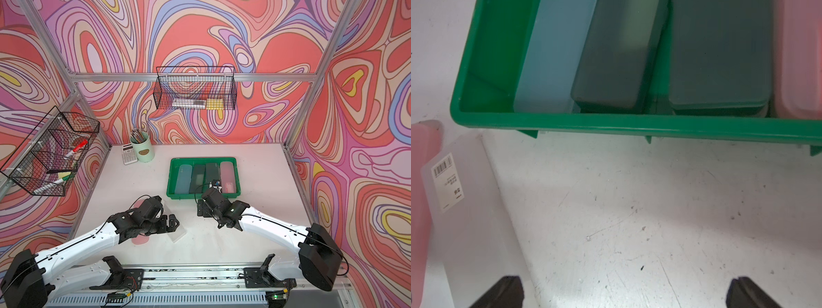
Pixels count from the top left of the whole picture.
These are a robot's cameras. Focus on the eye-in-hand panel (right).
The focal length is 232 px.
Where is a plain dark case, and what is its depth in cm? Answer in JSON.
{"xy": [718, 31], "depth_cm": 18.0}
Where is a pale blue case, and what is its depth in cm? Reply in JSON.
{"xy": [559, 42], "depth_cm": 25.4}
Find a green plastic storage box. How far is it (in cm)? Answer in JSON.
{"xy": [631, 127], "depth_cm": 16.9}
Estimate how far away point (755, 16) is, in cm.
17.5
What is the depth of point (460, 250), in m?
0.23
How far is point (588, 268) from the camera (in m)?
0.22
